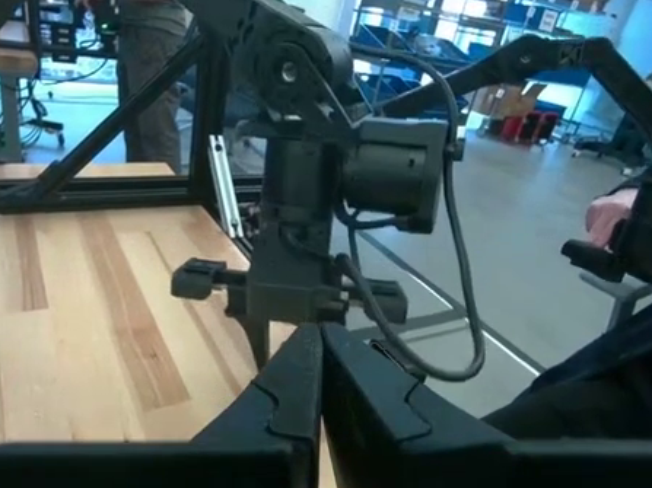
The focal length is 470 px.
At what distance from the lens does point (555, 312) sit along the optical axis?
241.2 centimetres

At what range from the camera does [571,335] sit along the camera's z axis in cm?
224.0

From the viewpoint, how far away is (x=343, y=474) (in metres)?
0.082

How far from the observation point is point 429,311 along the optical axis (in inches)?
86.55

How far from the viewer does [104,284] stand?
1.552 feet

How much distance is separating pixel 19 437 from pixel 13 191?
1.252 feet

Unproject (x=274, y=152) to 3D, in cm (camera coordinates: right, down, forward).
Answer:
(-3.7, -6.5, 33.4)

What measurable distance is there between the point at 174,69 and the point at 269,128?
0.334 meters

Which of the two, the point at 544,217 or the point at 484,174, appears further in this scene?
the point at 484,174

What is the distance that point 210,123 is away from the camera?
25.59 inches

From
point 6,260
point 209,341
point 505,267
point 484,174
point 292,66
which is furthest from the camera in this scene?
point 484,174

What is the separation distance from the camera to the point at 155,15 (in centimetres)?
159.8

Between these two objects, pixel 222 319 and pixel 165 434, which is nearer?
pixel 165 434

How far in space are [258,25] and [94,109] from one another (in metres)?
3.967

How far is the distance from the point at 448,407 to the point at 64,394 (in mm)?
360

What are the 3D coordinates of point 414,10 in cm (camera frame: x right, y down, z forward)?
(80.7, -215.3, 448.6)

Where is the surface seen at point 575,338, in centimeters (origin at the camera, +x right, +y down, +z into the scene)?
(111.6, 42.9, 222.0)

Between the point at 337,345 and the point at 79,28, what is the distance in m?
2.852

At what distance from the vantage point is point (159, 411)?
0.346 metres

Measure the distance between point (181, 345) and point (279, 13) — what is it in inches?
11.20

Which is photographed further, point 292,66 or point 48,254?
point 48,254

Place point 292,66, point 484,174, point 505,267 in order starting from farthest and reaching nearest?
point 484,174, point 505,267, point 292,66

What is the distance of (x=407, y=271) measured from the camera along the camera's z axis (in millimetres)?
2507
